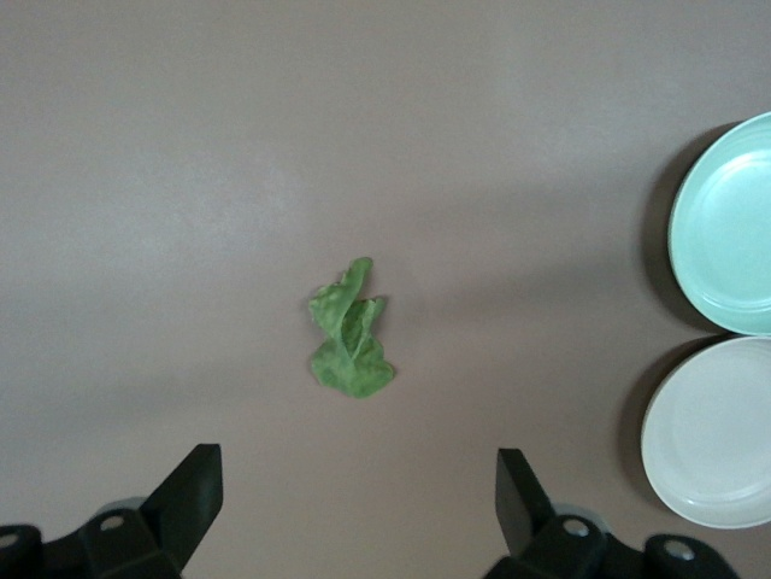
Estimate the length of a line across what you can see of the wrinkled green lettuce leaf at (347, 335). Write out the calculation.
True span ≈ 10.7 cm
Edges: (341, 279), (355, 397)
Span in pixels = √((355 − 341)² + (397 − 279)²) = 119 px
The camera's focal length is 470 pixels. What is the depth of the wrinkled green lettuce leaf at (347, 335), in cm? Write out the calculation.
Depth = focal length × true span / span in pixels = 470 × 10.7 / 119 = 42.3 cm
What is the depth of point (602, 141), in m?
0.413
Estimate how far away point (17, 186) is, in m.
0.401
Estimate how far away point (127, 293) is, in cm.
42.2
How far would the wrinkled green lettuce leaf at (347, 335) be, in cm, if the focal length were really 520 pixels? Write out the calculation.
Depth = focal length × true span / span in pixels = 520 × 10.7 / 119 = 46.8 cm
